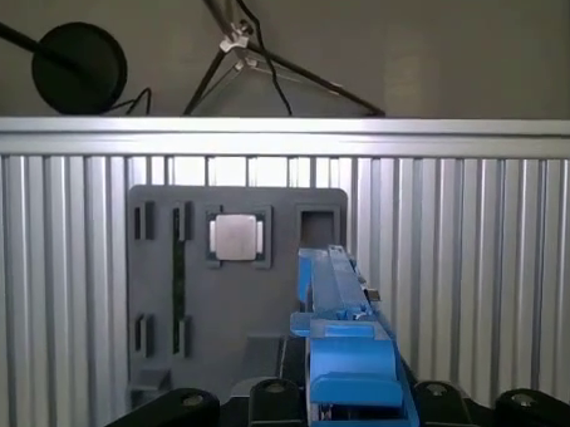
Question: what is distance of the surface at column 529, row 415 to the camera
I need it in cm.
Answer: 10.7 centimeters

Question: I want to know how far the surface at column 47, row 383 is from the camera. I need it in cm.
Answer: 49.3 centimeters

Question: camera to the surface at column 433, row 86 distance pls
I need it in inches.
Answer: 50.2 inches

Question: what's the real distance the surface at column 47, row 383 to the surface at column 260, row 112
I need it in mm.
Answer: 917 millimeters

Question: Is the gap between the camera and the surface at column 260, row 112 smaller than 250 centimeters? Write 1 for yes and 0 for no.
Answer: 1

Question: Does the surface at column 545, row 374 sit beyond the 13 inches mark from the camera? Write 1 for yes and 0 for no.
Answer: 1

